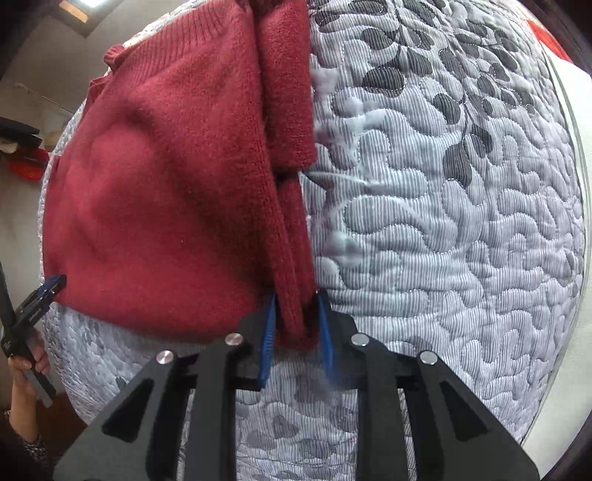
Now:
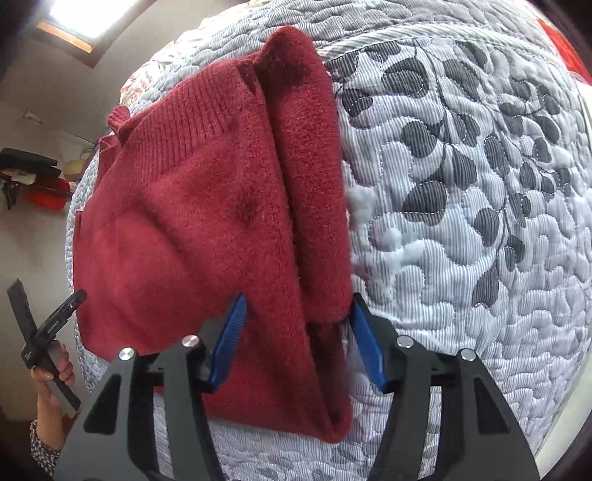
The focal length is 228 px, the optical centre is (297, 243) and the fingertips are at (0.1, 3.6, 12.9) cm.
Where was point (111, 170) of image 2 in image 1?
[98, 98]
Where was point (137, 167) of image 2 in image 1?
[127, 81]
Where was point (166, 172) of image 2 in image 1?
[155, 74]
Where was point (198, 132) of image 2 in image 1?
[191, 42]
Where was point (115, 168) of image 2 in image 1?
[103, 94]
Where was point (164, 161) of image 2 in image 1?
[155, 67]
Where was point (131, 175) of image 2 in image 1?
[120, 89]
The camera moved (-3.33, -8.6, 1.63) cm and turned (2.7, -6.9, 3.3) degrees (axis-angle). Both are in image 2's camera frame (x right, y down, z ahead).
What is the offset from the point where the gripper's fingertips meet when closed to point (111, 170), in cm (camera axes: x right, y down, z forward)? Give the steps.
In image 1: (98, 98)
Lens distortion: too large to triangulate
Estimated depth ≈ 16.6 cm
Right of the camera ≈ -19.0 cm
Down from the camera ≈ -7.5 cm
Offset = (right, down, depth) - fingertips = (-19.0, -7.5, 16.6) - (0.1, 3.6, 12.9) = (-19.1, -11.1, 3.7) cm
Between the fingers? no
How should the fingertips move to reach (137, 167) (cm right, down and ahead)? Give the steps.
In image 1: (127, 81)
Lens distortion: too large to triangulate
Estimated depth ≈ 15.1 cm
Right of the camera ≈ -13.6 cm
Down from the camera ≈ -6.6 cm
Offset = (right, down, depth) - fingertips = (-13.6, -6.6, 15.1) - (0.1, 3.6, 12.9) = (-13.7, -10.2, 2.2) cm
Between the fingers? no
